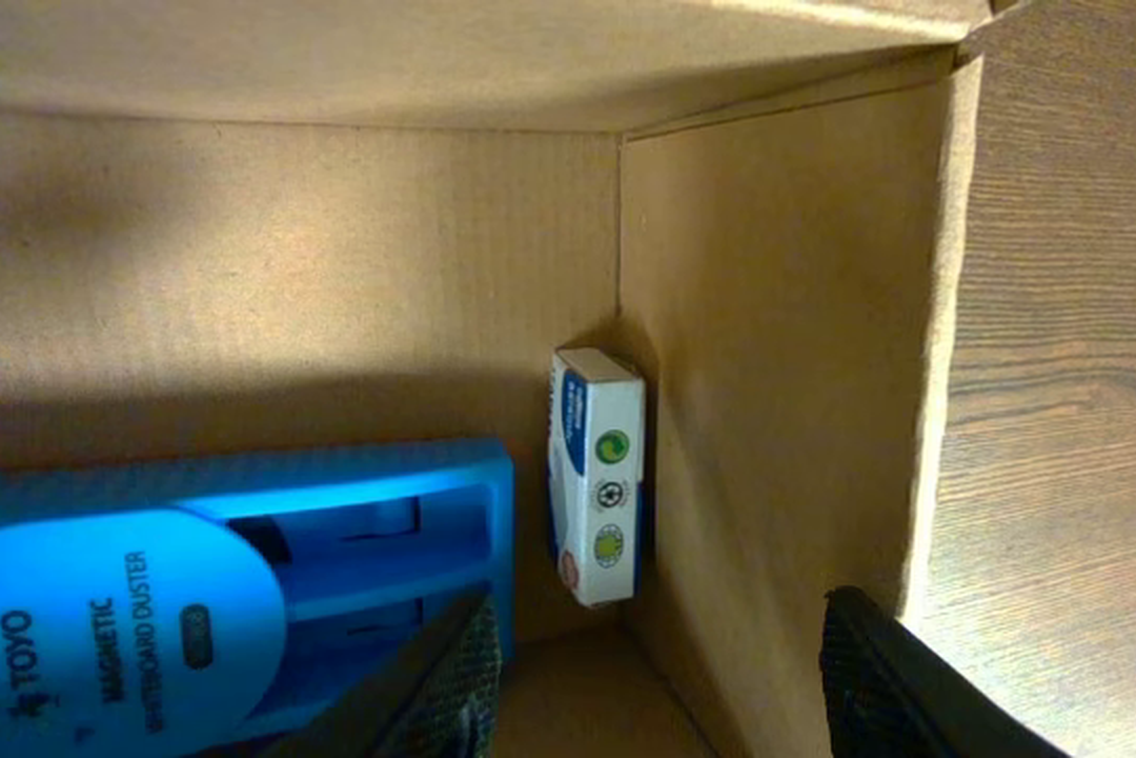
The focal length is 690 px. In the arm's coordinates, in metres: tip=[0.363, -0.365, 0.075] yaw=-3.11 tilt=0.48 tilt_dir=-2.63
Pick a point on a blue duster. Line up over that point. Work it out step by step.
Blue duster: at (184, 611)
Spot straight below the gripper: (534, 460)
Error right in the picture ≈ -0.067 m
Error up in the picture ≈ -0.013 m
Picture right, in the arm's axes = (cos(yaw), sin(yaw)) = (cos(-3.11), sin(-3.11)) = (-1.000, -0.032)
Picture up, in the arm's axes = (-sin(yaw), cos(yaw)) = (0.032, -1.000)
Move = error right × picture right + error up × picture up = -0.067 × (-1.000, -0.032) + (-0.013) × (0.032, -1.000) = (0.067, 0.015) m
Goal = tip + move = (0.363, -0.365) + (0.067, 0.015) = (0.430, -0.350) m
Length of the move = √(0.067² + 0.015²) = 0.069 m
Lined up to begin with (within 0.02 m)? 0.069 ≥ 0.02, so no
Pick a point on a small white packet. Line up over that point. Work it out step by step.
Small white packet: at (598, 474)
Spot straight below the gripper: (534, 460)
Error right in the picture ≈ 0.009 m
Error up in the picture ≈ 0.002 m
Picture right, in the arm's axes = (cos(yaw), sin(yaw)) = (cos(-3.11), sin(-3.11)) = (-1.000, -0.032)
Picture up, in the arm's axes = (-sin(yaw), cos(yaw)) = (0.032, -1.000)
Move = error right × picture right + error up × picture up = 0.009 × (-1.000, -0.032) + 0.002 × (0.032, -1.000) = (-0.009, -0.002) m
Goal = tip + move = (0.363, -0.365) + (-0.009, -0.002) = (0.354, -0.367) m
Length of the move = √((-0.009)² + (-0.002)²) = 0.009 m
Lined up to begin with (within 0.02 m)? 0.009 < 0.02, so yes
